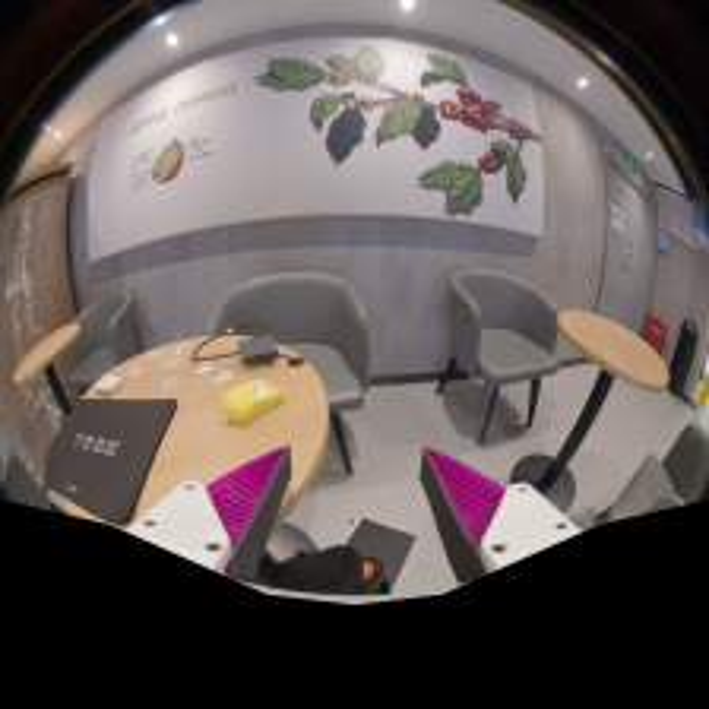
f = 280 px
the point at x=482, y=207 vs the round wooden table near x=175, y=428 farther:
the point at x=482, y=207
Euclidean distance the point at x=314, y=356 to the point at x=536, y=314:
1.24 m
